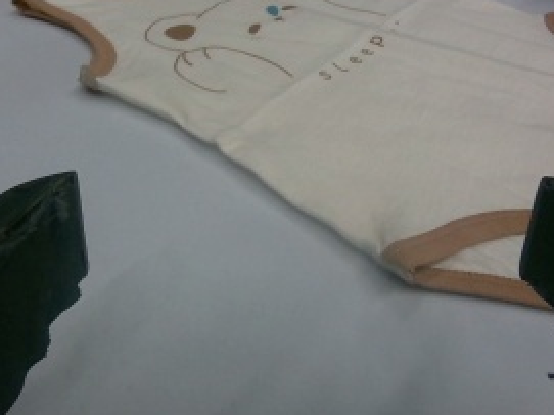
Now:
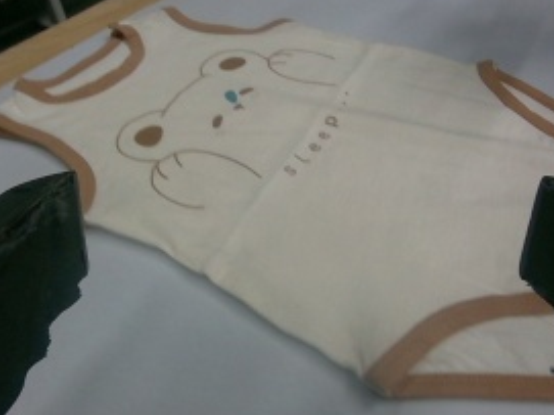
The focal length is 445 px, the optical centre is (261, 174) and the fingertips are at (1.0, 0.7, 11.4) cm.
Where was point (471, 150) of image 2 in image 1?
[531, 82]
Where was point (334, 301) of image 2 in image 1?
[357, 186]
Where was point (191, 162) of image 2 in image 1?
[219, 56]
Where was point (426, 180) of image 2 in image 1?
[476, 101]
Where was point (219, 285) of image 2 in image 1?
[229, 154]
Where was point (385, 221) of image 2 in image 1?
[425, 129]
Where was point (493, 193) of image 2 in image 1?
out of view
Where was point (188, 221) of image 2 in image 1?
[207, 100]
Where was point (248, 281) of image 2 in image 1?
[262, 155]
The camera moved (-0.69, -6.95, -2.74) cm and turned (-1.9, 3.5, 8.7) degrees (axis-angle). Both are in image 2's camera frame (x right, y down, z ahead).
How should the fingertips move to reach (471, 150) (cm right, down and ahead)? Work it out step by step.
Same point in image 1: (531, 82)
Lens distortion: small
Corrected for the turn = (531, 82) rotated by (1.9, -3.5, -8.7) degrees = (480, 33)
Shift in y = 33 - 150 = -117 px
Pixels from centre = 33 - 174 = -141 px
Depth = (focal length * move down - pixels from centre * move ahead) / shift = (445 * (-6.95) - (-141) * (-2.74)) / (-117) = (-3092.75 - 386.34) / (-117) = -3479.09 / (-117) = 29.7 cm
Right of the camera = (x - centre x) * depth / focal length = (471 - 261) * 29.7 / 445 = 14.0 cm
Down from the camera = (y - centre y) * depth / focal length = (150 - 174) * 29.7 / 445 = -1.6 cm
Offset = (right, down, depth) - fingertips = (14.0, -1.6, 29.7) - (1.0, 0.7, 11.4) = (13.0, -2.3, 18.3) cm
Would closing now pinch that exact spot? no
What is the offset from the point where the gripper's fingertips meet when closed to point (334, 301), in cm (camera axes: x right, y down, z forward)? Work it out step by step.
Same point in image 1: (357, 186)
Lens distortion: small
Corrected for the turn = (357, 186) rotated by (1.9, -3.5, -8.7) degrees = (329, 159)
Shift in y = 159 - 301 = -142 px
Pixels from centre = 159 - 174 = -15 px
Depth = (focal length * move down - pixels from centre * move ahead) / shift = (445 * (-6.95) - (-15) * (-2.74)) / (-142) = (-3092.75 - 41.1) / (-142) = -3133.85 / (-142) = 22.1 cm
Right of the camera = (x - centre x) * depth / focal length = (334 - 261) * 22.1 / 445 = 3.6 cm
Down from the camera = (y - centre y) * depth / focal length = (301 - 174) * 22.1 / 445 = 6.3 cm
Offset = (right, down, depth) - fingertips = (3.6, 6.3, 22.1) - (1.0, 0.7, 11.4) = (2.6, 5.6, 10.7) cm
Would closing now pinch that exact spot? no
